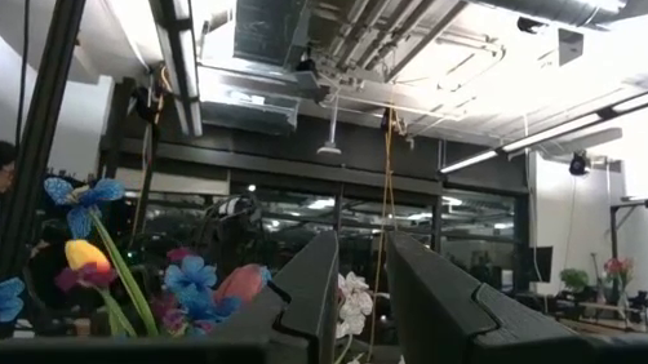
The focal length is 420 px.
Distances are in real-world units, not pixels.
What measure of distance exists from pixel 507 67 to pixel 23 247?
372.9 centimetres

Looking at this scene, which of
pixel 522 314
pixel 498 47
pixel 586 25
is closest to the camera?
pixel 522 314

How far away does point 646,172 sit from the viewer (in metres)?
4.58

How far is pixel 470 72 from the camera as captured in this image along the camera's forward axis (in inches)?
148.42

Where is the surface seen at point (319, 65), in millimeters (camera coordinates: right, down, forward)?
(-39, -1052, 3789)

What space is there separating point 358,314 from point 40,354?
0.26 metres

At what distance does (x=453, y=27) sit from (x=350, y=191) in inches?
91.70

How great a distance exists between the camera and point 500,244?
5050 millimetres

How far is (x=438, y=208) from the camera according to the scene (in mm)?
5081

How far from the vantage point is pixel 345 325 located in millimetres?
262

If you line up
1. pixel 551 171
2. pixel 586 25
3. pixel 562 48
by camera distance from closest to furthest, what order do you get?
pixel 586 25, pixel 562 48, pixel 551 171

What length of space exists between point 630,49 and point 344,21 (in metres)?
2.05

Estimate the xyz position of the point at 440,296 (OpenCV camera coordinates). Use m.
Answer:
(0.020, 0.019, 0.071)

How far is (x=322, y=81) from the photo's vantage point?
3811 millimetres

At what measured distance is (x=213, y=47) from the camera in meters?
3.49

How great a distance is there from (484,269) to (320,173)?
2.26 meters

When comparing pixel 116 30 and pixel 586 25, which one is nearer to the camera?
pixel 586 25

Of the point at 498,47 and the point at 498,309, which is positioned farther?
the point at 498,47

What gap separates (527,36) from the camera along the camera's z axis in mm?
3189

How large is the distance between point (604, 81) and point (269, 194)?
347.8 cm

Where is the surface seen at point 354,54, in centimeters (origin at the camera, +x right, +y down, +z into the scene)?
(26.6, -110.8, 366.0)

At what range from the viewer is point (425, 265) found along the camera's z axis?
8.4 centimetres
